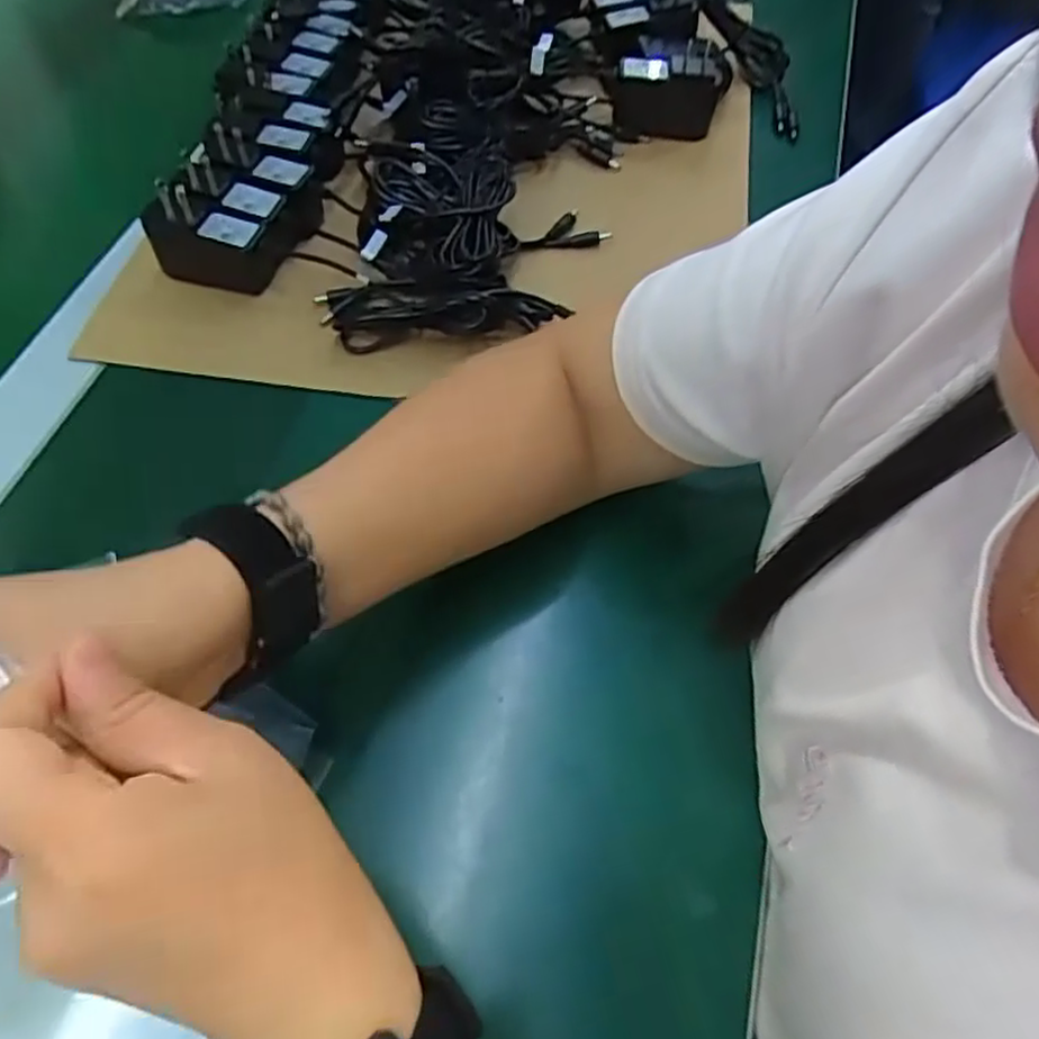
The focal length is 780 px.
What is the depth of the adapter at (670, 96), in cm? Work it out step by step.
Edge pixels: (610, 91), (725, 91)
Real size ≈ 8.2 cm
Apparent size = 725 − 610 = 115 px
Depth = focal length × real size / apparent size = 780 × 8.2 / 115 = 55.6 cm
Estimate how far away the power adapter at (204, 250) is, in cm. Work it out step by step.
Edge pixels: (141, 216), (278, 268)
Real size ≈ 8.9 cm
Apparent size = √((278 − 141)² + (268 − 216)²) = 147 px
Depth = focal length × real size / apparent size = 780 × 8.9 / 147 = 47.2 cm
